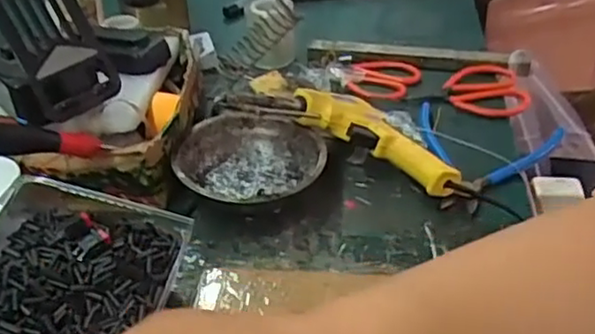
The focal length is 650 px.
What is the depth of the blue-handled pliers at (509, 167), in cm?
57.5
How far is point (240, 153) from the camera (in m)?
0.55
